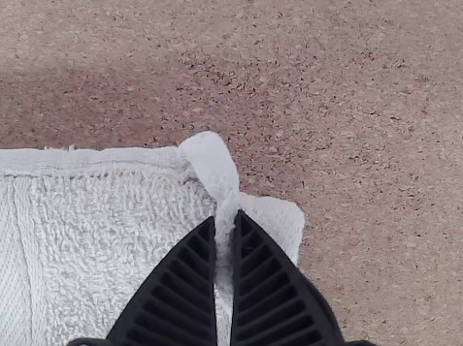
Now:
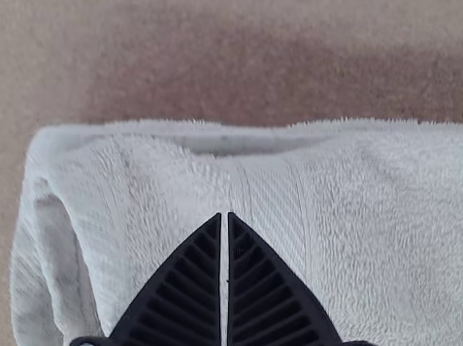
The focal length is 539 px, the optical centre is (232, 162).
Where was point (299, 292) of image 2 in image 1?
on the gripper
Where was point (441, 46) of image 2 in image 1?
out of view
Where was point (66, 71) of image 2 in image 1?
out of view
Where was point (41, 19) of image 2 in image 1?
out of view
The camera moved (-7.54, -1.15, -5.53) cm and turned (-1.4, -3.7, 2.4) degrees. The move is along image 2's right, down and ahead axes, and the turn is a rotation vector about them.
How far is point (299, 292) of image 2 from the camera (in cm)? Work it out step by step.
Same point in image 1: it moves with the camera, so can't triangulate
Depth by eye ≈ 11.2 cm
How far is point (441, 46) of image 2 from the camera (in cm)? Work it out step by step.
Same point in image 1: out of view, so can't triangulate
Depth by eye ≈ 21.8 cm
